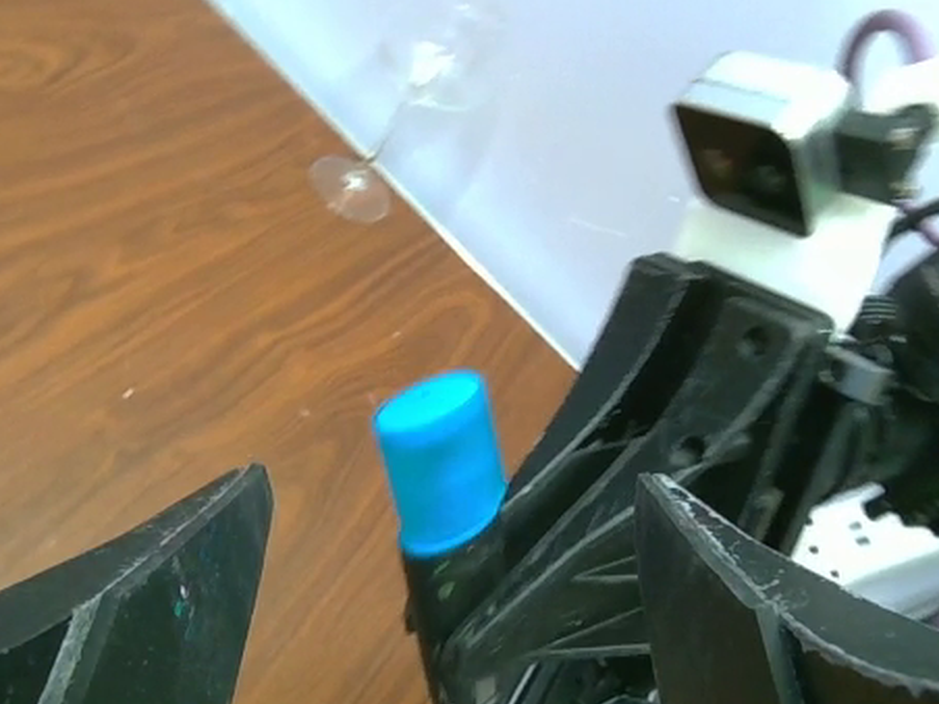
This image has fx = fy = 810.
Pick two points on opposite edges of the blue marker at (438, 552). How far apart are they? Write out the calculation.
Actual size ≈ 2.4 cm
Endpoints: (403, 559), (501, 540)
Apparent size = √((501 − 403)² + (559 − 540)²) = 100 px
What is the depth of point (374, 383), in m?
0.630
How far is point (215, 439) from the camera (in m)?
0.521
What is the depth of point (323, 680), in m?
0.471
